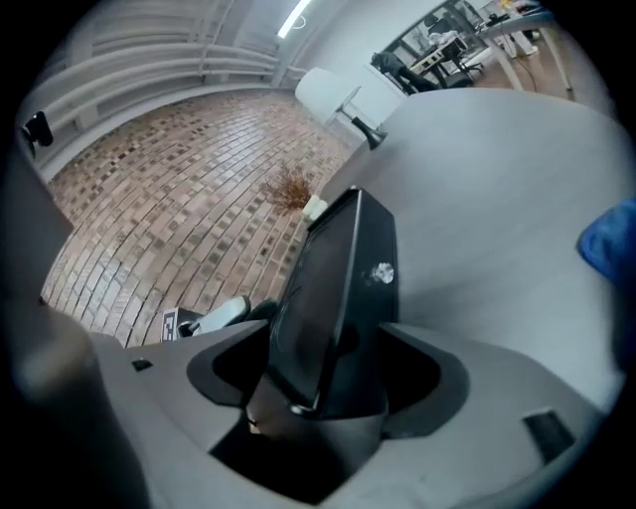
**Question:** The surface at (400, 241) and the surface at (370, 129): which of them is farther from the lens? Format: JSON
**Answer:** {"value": "surface at (370, 129)"}

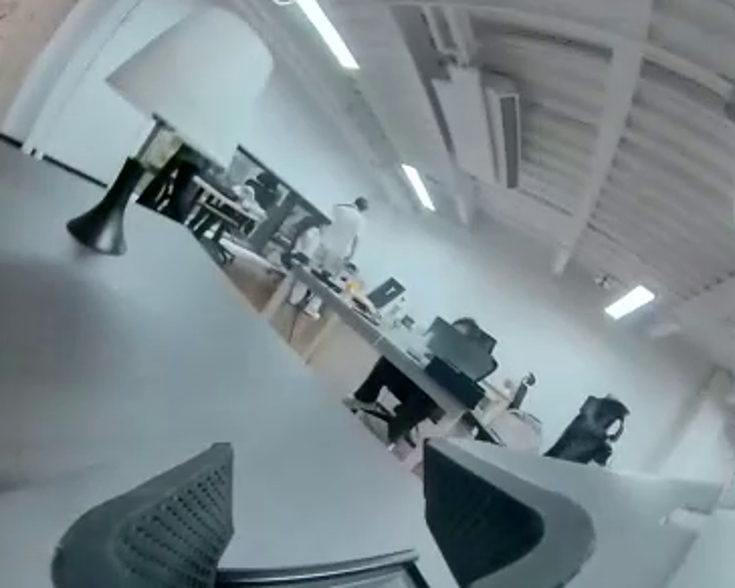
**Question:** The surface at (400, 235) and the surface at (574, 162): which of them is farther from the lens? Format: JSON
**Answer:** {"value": "surface at (400, 235)"}

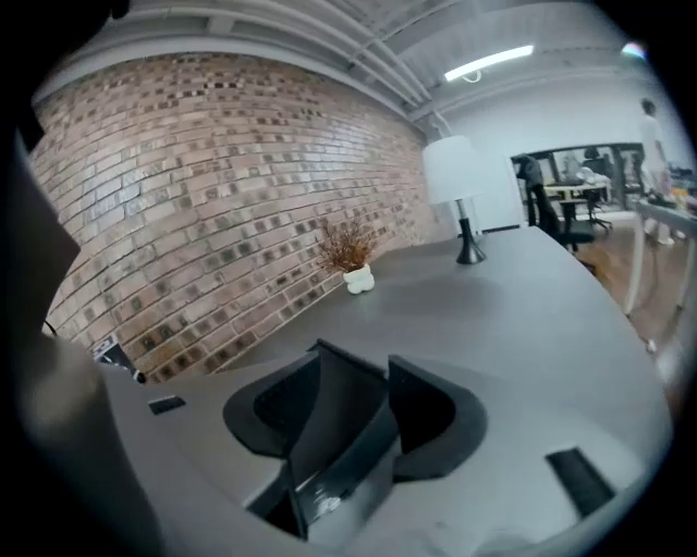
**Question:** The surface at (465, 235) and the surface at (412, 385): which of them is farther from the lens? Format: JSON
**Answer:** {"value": "surface at (465, 235)"}

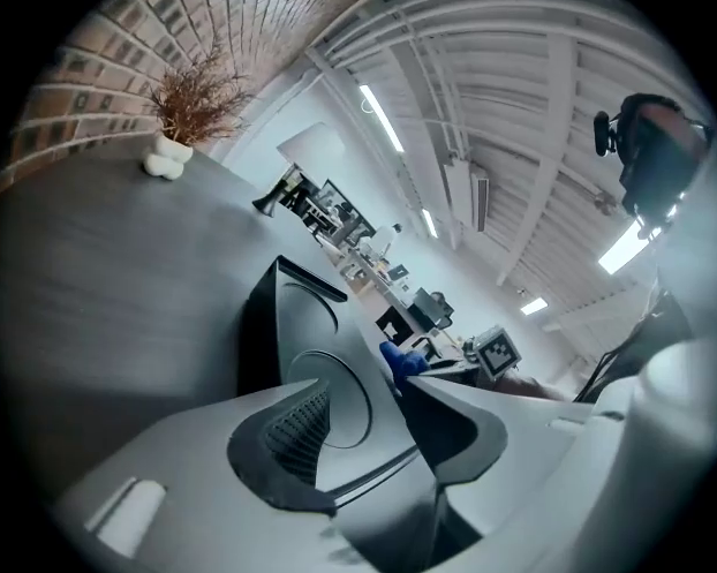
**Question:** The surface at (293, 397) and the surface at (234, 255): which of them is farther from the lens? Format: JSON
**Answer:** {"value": "surface at (234, 255)"}

